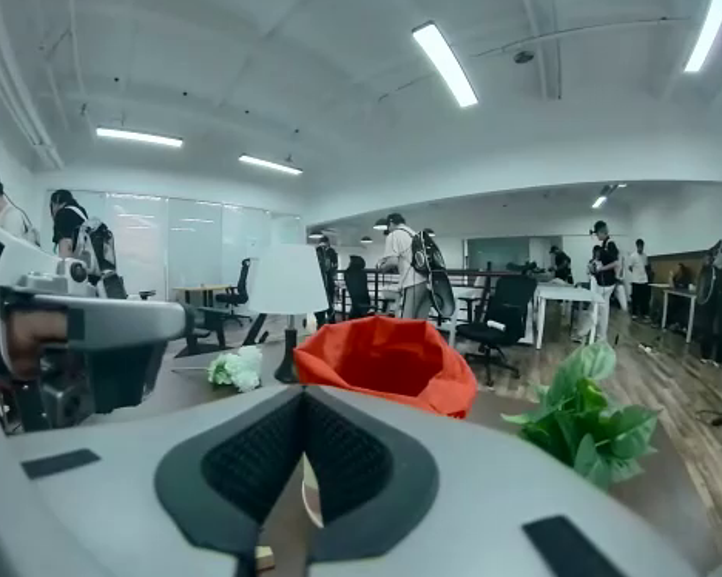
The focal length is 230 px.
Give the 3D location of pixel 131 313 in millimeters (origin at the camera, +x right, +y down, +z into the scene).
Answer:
(-128, 17, 92)

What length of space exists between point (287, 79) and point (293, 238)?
3.270 metres

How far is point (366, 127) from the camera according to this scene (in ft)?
12.202

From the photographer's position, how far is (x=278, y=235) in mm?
4788

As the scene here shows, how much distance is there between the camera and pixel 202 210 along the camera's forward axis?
11.736 feet

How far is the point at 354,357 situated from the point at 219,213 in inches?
185.09

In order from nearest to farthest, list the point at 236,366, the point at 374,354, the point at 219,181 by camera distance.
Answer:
1. the point at 374,354
2. the point at 236,366
3. the point at 219,181

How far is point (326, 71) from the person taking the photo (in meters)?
2.358

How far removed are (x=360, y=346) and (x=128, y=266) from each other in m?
4.471

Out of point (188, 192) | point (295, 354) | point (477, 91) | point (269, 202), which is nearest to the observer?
point (295, 354)

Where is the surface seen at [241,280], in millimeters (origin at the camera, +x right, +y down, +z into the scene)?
(-2199, -142, 3900)

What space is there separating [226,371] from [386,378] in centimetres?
43.0

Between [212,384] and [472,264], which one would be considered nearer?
[212,384]

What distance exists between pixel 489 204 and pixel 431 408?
5454 mm

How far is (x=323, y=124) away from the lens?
11.655ft

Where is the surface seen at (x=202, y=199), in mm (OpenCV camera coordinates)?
(-2964, -1705, 3557)

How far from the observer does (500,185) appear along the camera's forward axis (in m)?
3.115

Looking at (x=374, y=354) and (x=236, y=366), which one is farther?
(x=236, y=366)

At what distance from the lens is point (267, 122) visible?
10.819 ft

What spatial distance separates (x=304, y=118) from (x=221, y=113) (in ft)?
4.719

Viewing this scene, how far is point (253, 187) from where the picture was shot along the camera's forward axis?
432.4 centimetres

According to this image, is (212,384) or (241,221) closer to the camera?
(212,384)

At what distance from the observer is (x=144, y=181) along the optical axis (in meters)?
2.724
